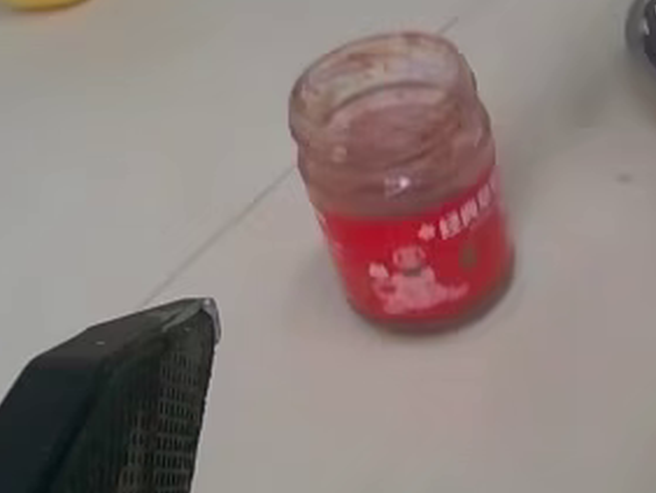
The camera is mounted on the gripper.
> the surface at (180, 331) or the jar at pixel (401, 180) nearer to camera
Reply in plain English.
The surface at (180, 331) is closest.
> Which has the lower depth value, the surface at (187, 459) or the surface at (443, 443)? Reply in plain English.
The surface at (187, 459), I think.
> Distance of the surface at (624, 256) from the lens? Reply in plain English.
Its depth is about 11.8 inches.
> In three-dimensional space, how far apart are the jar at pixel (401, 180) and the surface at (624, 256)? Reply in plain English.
roughly 3.6 inches
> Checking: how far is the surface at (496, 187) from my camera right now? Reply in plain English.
Estimated at 10.9 inches.
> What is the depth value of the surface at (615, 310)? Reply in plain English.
It's 11.1 inches away.
